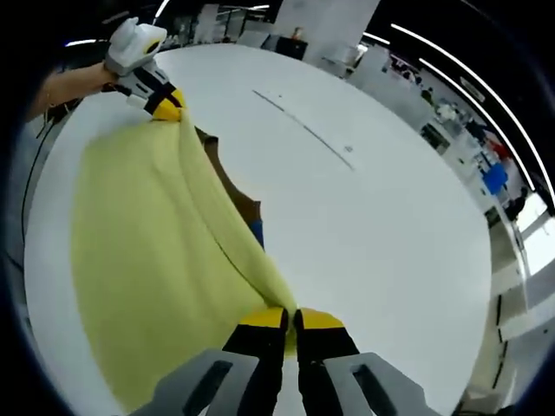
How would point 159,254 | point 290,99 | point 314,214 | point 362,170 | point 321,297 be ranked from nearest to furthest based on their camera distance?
point 159,254
point 321,297
point 314,214
point 362,170
point 290,99

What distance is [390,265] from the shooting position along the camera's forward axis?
174 mm

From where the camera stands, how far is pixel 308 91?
0.399 m

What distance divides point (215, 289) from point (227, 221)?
0.052 meters

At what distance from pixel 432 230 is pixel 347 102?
1.389ft

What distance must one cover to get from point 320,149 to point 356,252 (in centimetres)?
15.7

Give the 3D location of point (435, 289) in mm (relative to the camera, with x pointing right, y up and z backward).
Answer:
(196, -88, -175)

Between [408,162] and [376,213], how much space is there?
0.787ft

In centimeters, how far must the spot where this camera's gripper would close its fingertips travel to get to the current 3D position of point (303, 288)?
1.4

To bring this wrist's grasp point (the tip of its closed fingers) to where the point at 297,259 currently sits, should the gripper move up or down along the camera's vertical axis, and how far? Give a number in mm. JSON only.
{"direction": "up", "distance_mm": 25}

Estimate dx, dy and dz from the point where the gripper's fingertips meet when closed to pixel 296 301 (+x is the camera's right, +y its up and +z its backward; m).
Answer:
(-0.005, -0.005, -0.006)

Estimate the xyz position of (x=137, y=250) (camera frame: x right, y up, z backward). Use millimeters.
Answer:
(-119, -21, -108)

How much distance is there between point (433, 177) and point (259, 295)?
48.1 centimetres

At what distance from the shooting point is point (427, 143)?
52.1 centimetres

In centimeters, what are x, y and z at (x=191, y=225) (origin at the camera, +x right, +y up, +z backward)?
(-7.7, -0.2, -13.2)

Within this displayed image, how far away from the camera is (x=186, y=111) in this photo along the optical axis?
0.203 meters

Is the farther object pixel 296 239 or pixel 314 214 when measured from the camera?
pixel 314 214

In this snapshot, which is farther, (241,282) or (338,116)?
(338,116)

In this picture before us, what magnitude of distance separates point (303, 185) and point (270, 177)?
37 mm

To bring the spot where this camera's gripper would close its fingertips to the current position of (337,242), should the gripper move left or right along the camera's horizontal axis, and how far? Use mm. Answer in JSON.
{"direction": "right", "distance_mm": 36}

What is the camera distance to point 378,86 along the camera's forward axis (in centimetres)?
62.3

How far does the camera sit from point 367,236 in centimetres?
18.6

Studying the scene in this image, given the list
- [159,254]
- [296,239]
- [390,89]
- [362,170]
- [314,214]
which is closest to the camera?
[159,254]

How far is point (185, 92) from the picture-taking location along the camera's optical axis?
10.73 inches

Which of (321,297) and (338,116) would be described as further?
(338,116)

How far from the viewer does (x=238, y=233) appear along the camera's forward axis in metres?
0.133

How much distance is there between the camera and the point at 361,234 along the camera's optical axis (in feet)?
0.607
